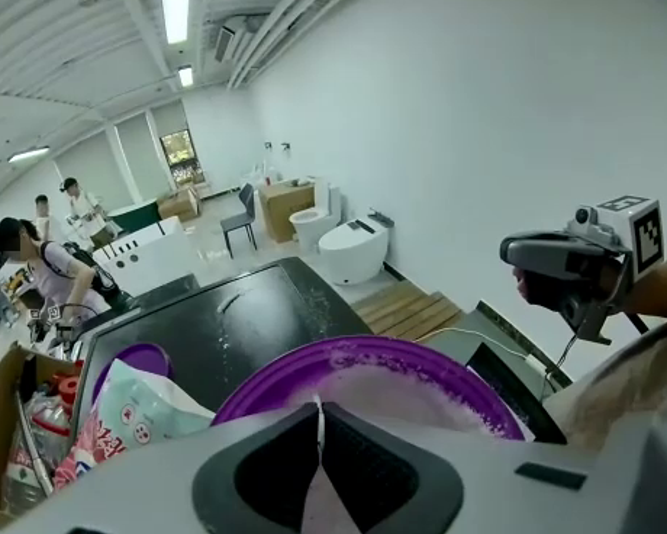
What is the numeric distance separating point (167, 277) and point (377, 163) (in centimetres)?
280.5

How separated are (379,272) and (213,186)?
435.3 cm

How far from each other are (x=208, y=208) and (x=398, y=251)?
14.215 ft

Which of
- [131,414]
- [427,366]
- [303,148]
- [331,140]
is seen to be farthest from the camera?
[303,148]

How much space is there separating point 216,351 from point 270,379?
0.817 feet

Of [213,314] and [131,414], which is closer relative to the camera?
[131,414]

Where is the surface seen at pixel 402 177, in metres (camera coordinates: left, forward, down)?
(-0.573, 1.758, -0.747)

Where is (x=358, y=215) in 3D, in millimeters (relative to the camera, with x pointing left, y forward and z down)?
(-288, 2468, -584)

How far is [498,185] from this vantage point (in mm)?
1118

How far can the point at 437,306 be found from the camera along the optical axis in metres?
1.635

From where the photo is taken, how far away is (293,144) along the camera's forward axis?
3268 mm

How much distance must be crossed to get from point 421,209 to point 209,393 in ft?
5.974

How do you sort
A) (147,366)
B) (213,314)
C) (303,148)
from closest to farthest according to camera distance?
(147,366)
(213,314)
(303,148)

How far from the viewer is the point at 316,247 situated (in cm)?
265.8

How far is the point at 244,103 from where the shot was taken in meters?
4.002

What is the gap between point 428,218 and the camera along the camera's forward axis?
1668 millimetres

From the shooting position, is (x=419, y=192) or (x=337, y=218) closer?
(x=419, y=192)

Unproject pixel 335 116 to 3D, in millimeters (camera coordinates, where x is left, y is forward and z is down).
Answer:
(-45, 2179, -1633)

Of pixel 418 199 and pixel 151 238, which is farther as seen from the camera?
pixel 151 238

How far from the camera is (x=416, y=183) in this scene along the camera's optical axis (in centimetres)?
165.6

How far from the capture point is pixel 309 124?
2.667 metres

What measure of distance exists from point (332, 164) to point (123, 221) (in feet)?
14.905

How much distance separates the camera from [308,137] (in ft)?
9.226
